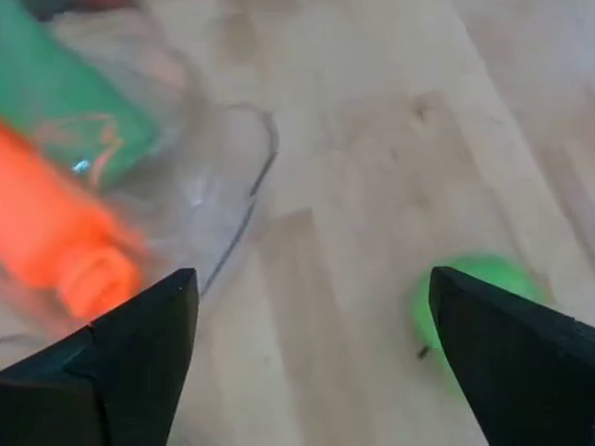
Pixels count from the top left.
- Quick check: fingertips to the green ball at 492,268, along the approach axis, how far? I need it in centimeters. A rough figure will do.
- 13 cm
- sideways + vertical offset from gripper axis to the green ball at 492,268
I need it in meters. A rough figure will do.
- right 0.12 m, down 0.07 m
